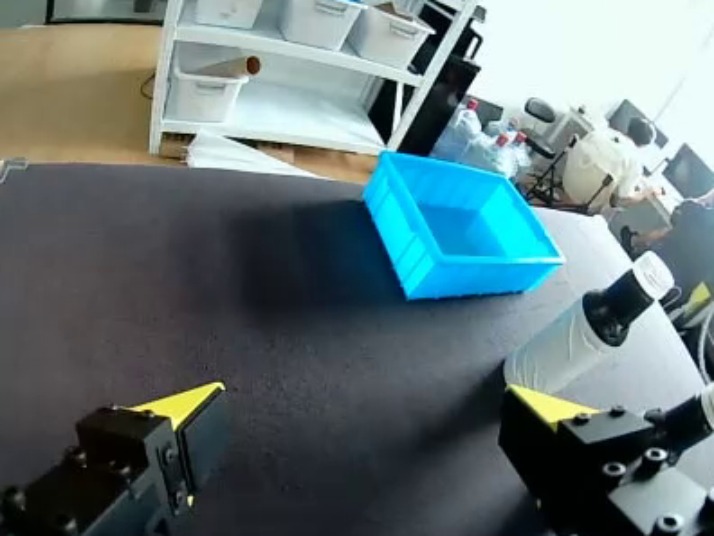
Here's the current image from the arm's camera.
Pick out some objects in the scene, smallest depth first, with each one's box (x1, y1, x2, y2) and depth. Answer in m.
white bottle: [503, 253, 674, 393]; 0.291 m
blue plastic bin: [364, 152, 564, 300]; 0.510 m
white metal shelf: [175, 13, 422, 87]; 1.149 m
white plastic storage bin: [166, 63, 249, 123]; 1.270 m
white plastic storage bin: [350, 4, 435, 69]; 1.289 m
white metal shelf: [162, 79, 386, 155]; 1.548 m
white bottle: [429, 99, 481, 161]; 1.837 m

